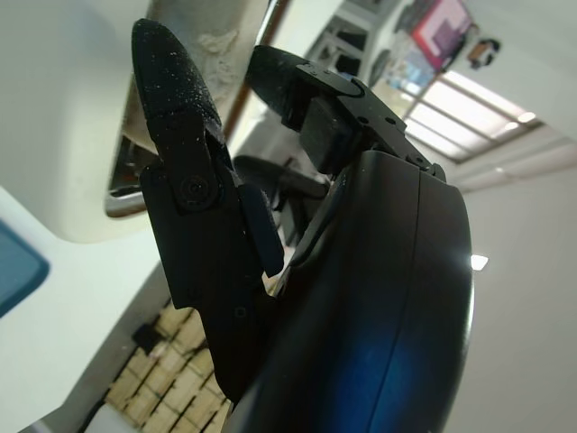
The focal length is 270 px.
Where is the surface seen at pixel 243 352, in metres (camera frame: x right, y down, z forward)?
(-0.009, 0.035, 0.067)

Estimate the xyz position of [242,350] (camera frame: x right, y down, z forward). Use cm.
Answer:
(-0.9, 3.5, 6.7)

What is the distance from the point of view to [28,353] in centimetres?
43.0

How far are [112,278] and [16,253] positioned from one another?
0.246 metres

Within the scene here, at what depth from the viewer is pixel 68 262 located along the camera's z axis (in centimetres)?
38.4

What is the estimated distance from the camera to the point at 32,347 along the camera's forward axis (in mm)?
432

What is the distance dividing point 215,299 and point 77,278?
0.473 meters

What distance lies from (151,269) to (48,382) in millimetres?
306

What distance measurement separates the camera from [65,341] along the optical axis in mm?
517

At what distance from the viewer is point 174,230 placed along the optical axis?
2.78 inches

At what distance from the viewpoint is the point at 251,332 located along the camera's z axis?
6.8 centimetres

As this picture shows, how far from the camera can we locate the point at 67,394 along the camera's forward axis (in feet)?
2.245

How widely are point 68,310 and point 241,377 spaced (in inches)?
21.44

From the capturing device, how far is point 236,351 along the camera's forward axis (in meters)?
0.067

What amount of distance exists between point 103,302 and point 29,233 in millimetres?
319

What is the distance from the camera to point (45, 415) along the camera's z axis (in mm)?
652

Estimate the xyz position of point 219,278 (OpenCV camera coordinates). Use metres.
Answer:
(-0.015, 0.017, 0.070)
